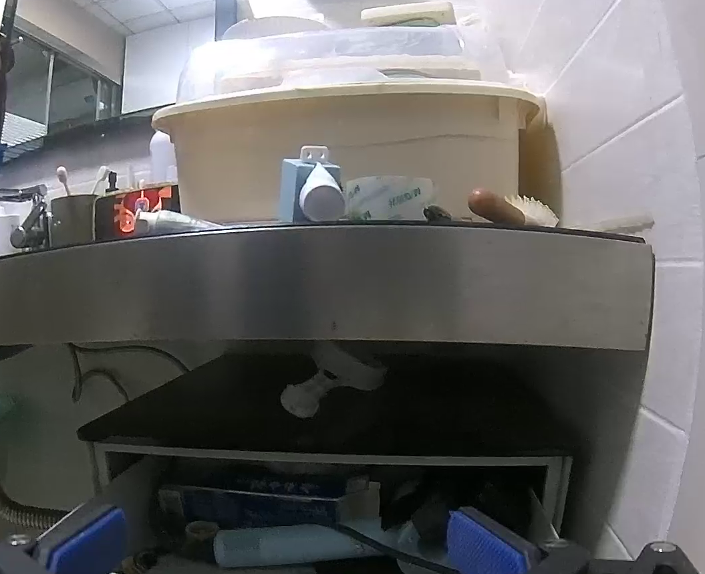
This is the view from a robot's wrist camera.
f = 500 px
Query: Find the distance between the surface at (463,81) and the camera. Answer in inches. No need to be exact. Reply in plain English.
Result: The distance from the camera to the surface at (463,81) is 19 inches.
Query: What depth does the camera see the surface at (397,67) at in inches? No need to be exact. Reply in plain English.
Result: From where the picture was taken, the surface at (397,67) is about 21 inches away.
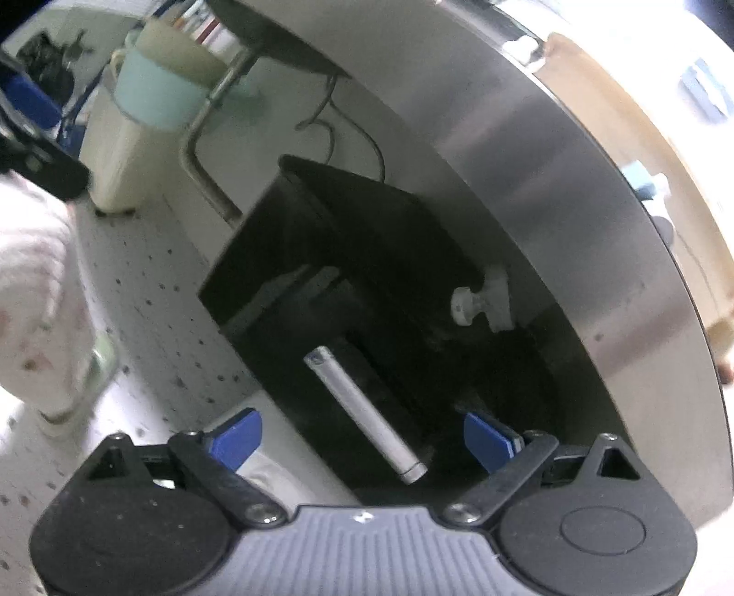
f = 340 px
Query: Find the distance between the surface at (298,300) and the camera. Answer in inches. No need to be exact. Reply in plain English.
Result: The distance from the camera to the surface at (298,300) is 13 inches.
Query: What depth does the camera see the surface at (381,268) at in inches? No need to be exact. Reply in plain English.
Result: From where the picture was taken, the surface at (381,268) is about 11 inches away.
